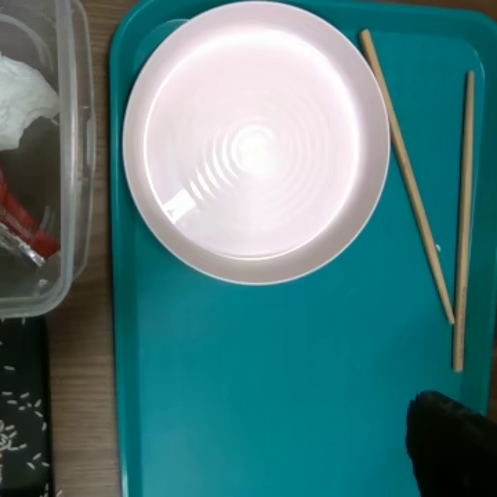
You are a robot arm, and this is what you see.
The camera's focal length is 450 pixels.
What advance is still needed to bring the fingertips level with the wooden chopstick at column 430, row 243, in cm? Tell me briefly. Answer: Roughly 24.9 centimetres ahead of the tips.
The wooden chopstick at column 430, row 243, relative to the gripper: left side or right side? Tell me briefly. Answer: Easy: right.
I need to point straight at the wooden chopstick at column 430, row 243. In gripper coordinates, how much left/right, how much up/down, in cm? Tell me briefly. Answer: You'd move 18.5 centimetres to the right and 7.9 centimetres down.
